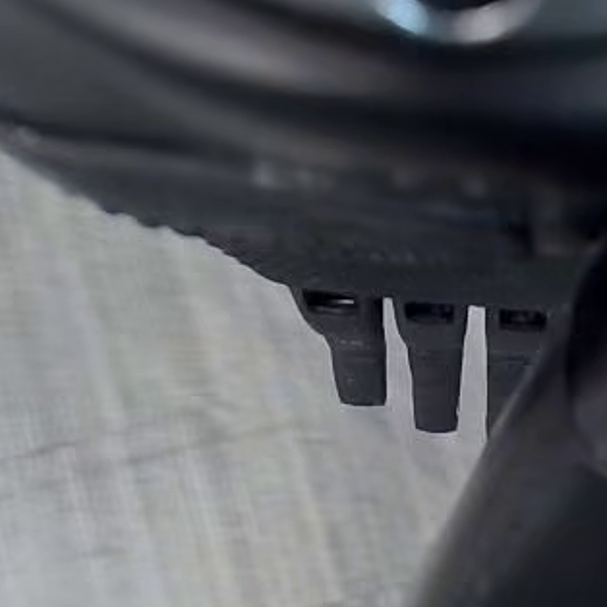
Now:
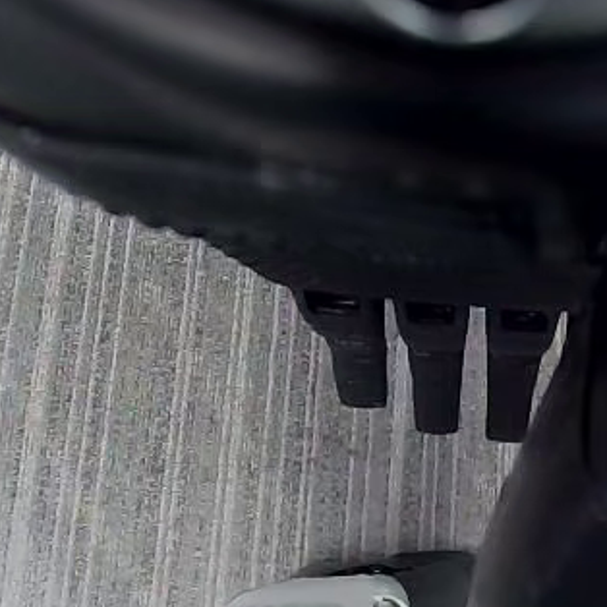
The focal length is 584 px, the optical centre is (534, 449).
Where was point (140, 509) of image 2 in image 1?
hidden
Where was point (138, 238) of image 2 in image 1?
hidden
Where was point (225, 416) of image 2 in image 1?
hidden
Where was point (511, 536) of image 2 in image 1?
on the gripper
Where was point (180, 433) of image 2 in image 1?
hidden
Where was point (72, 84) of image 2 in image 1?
on the gripper
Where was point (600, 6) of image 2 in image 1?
on the gripper
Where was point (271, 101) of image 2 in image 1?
on the gripper
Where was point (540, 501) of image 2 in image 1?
on the gripper
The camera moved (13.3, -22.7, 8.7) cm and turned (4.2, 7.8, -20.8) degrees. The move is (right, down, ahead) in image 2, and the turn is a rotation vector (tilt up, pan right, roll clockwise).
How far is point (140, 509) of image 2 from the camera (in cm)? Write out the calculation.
In image 1: hidden, so can't triangulate
Estimated depth ≈ 52.5 cm
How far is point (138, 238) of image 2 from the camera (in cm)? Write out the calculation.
In image 1: hidden, so can't triangulate
Estimated depth ≈ 54.8 cm
